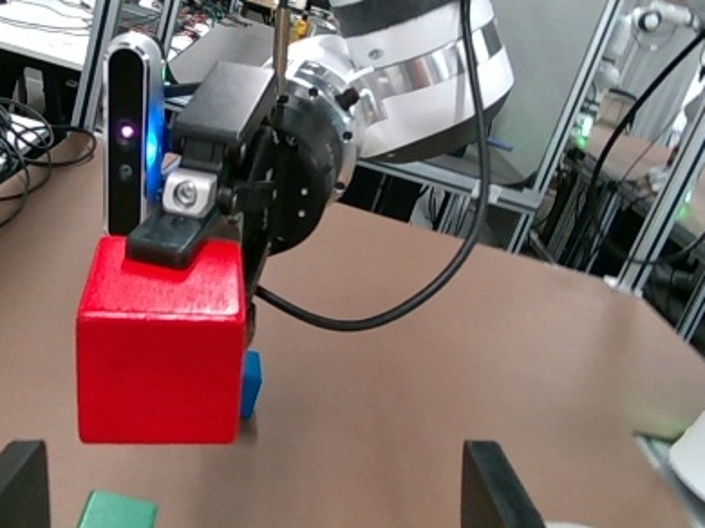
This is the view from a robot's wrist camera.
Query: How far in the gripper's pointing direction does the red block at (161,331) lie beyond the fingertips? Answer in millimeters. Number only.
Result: 140
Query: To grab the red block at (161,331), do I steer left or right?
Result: left
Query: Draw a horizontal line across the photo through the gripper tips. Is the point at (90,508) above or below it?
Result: below
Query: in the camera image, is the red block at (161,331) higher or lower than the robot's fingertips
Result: higher
